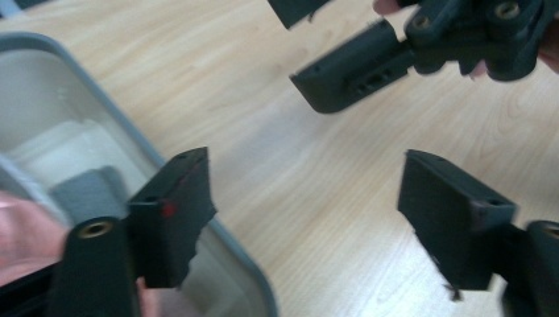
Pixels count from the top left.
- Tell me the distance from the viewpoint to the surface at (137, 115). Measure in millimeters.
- 277 millimeters
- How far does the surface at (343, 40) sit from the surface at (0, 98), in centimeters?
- 33.6 centimeters
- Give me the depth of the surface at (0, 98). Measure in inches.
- 8.3 inches
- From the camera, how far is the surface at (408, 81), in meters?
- 0.331 meters
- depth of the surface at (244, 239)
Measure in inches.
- 9.1 inches
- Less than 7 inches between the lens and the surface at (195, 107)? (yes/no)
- no
